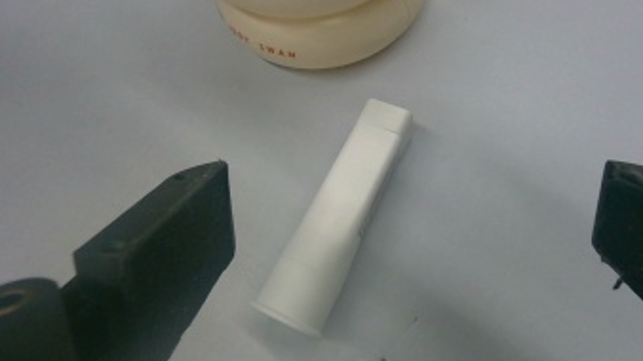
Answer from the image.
Okay, and how long is the white tube seen at [341, 211]?
A) 4.3cm B) 2.1cm C) 8.5cm D) 1.1cm
C

How broad is the white tube seen at [341, 211]?
A) 3.8cm B) 2.1cm
B

How far away does the white tube seen at [341, 211] sit from the point where this was shot?
A) 14.2cm B) 27.3cm
A

